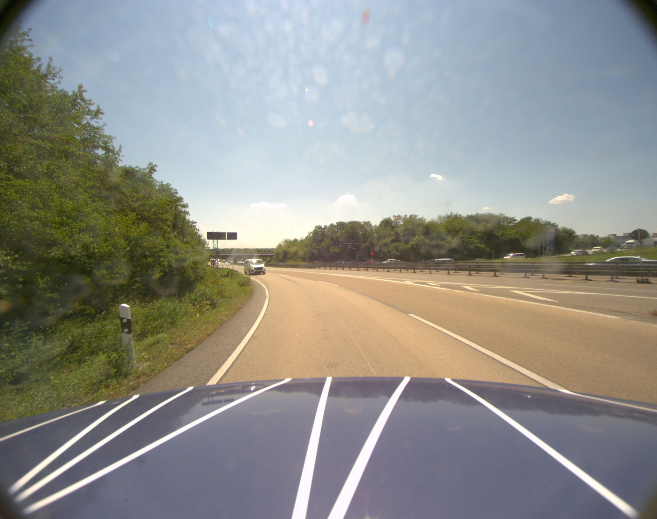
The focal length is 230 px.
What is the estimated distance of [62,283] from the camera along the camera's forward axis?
17.8 ft

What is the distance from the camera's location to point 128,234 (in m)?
8.34

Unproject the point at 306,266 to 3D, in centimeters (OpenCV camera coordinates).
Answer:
(-512, 88, 4954)

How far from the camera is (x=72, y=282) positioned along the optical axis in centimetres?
591

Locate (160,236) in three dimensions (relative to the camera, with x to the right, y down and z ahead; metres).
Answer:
(-8.11, -1.24, 11.02)

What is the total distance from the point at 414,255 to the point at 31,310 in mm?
76170

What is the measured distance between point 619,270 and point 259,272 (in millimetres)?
30841

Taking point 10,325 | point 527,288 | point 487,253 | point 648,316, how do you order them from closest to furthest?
point 10,325 → point 648,316 → point 527,288 → point 487,253

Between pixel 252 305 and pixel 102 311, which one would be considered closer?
pixel 102 311

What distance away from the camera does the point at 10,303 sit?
14.1ft

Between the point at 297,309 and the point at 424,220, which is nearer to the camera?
the point at 297,309

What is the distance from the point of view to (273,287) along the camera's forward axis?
50.9ft

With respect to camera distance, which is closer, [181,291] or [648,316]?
[648,316]

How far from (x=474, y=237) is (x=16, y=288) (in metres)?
86.0

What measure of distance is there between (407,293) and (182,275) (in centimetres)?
1026

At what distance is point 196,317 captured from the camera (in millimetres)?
8813

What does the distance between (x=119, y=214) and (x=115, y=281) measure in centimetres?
537

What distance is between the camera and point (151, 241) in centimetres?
898

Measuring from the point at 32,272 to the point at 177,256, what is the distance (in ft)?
21.0

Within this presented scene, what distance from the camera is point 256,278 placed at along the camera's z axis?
2480cm

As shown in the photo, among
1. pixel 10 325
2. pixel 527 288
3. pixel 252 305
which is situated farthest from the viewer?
pixel 527 288

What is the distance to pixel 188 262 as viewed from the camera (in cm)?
1240

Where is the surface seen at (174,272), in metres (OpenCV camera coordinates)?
(-6.94, 0.45, 10.29)
